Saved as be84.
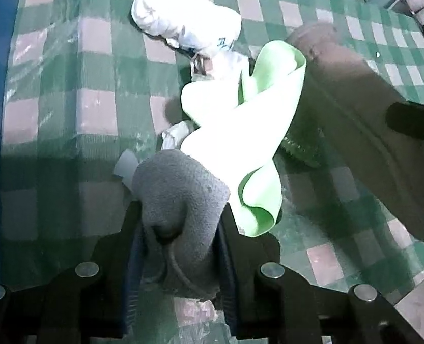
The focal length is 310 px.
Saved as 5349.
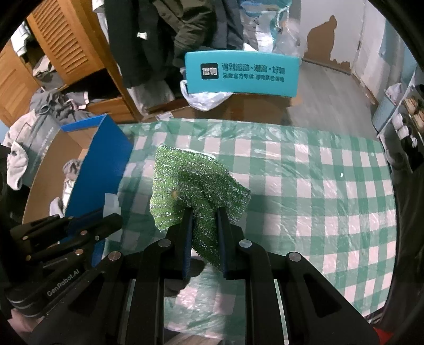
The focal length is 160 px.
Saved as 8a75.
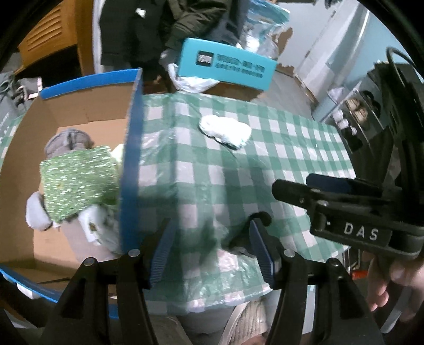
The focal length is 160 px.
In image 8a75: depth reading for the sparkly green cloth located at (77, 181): 13.1cm.
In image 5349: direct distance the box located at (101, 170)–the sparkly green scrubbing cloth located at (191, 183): 22.3cm.
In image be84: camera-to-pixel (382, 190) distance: 21.4cm.
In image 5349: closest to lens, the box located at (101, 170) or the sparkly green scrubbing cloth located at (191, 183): The sparkly green scrubbing cloth.
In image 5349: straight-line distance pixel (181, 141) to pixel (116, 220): 22.0cm.
